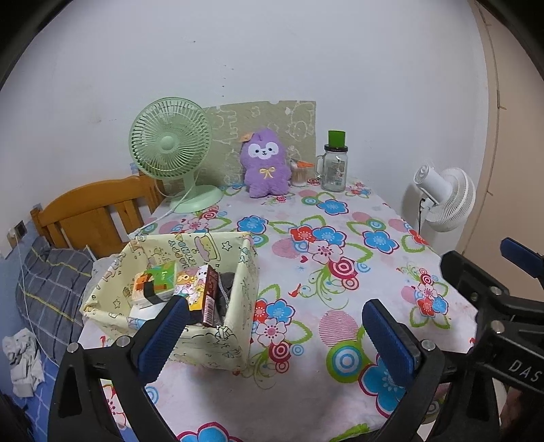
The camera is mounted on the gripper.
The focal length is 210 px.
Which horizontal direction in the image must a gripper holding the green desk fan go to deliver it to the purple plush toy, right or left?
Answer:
Right.
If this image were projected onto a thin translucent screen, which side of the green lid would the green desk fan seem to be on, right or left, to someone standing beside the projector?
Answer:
Left.
